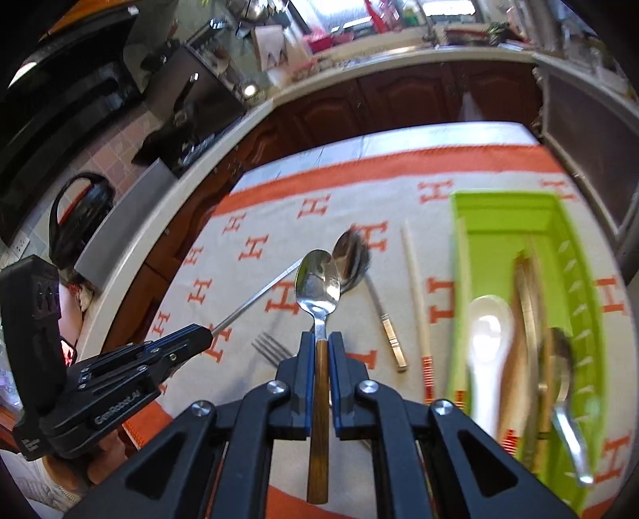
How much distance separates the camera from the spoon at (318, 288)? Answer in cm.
14.4
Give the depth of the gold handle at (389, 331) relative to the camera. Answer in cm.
19.1
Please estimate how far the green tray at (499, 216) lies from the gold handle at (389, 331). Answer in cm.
15.4
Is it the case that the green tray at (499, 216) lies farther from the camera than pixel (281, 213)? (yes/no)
No
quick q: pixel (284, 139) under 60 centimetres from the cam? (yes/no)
No
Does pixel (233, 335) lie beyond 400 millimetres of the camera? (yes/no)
No
